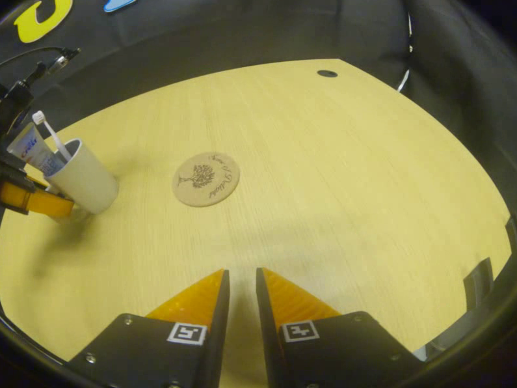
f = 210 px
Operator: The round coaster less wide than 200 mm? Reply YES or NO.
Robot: YES
